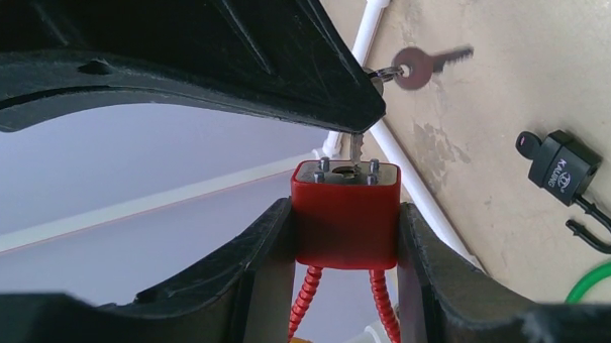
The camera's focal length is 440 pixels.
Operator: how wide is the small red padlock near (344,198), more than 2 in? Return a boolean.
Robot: false
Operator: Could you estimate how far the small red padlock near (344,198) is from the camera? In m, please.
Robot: 0.127 m from the camera.
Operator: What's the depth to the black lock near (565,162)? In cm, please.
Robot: It's 38.8 cm away.
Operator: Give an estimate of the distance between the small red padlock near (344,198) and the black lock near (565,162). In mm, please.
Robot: Around 318 mm, point to point.
